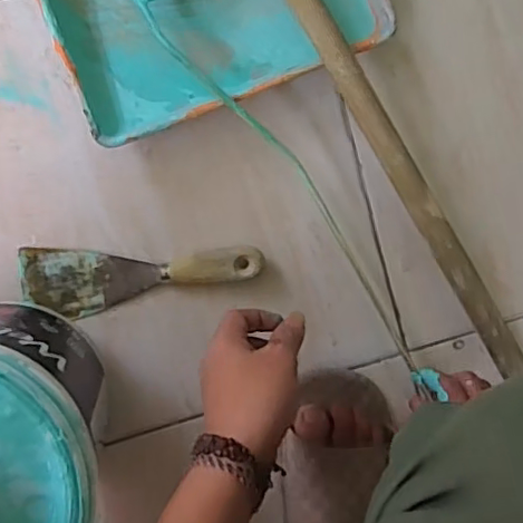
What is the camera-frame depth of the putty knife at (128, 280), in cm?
52.7
